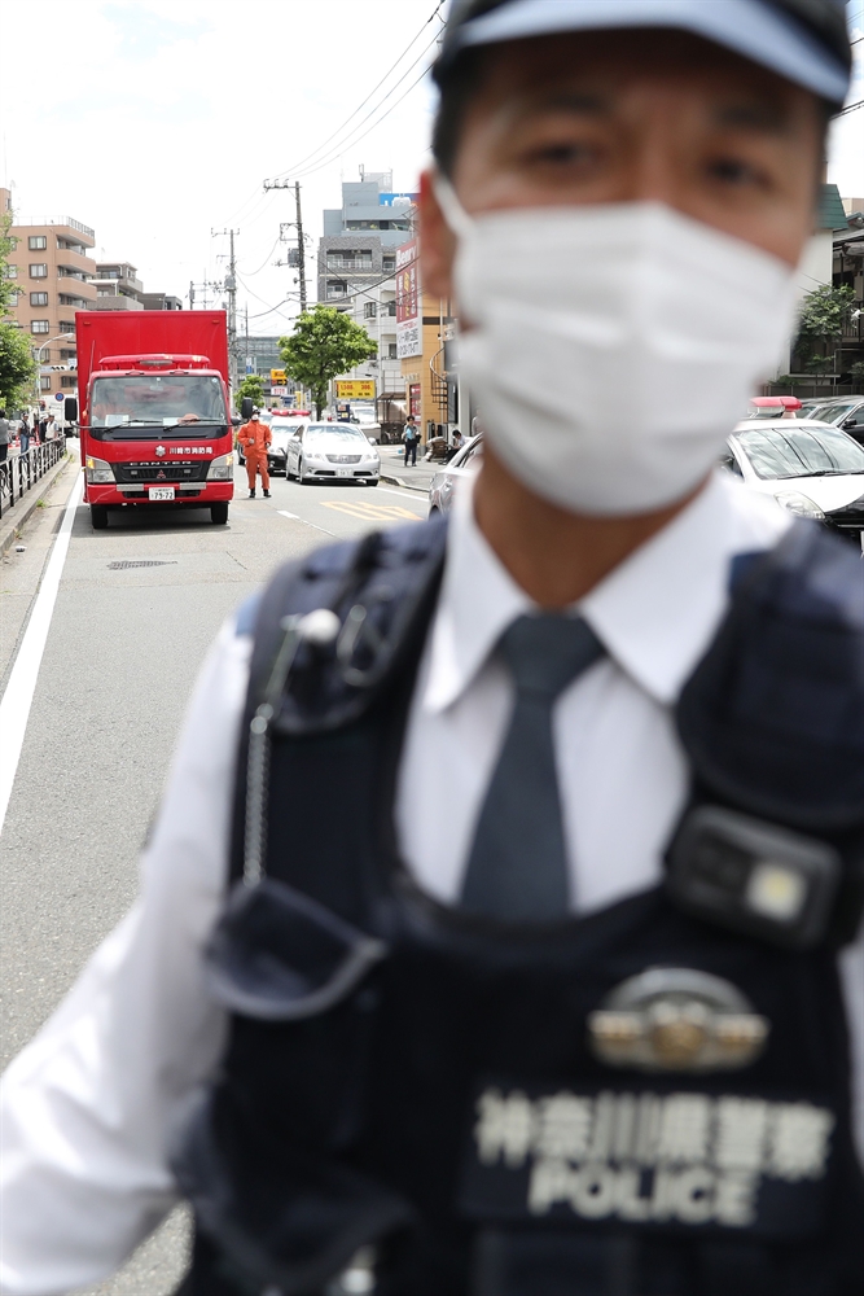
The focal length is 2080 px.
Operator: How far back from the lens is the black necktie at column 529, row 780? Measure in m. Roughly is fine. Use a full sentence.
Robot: The camera sees the black necktie at column 529, row 780 at a depth of 1.02 m.
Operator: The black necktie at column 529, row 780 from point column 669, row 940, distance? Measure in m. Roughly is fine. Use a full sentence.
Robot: The 3D distance between the black necktie at column 529, row 780 and point column 669, row 940 comes to 0.10 m.
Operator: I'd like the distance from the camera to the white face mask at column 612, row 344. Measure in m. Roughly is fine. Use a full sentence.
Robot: The camera is separated from the white face mask at column 612, row 344 by 1.03 m.
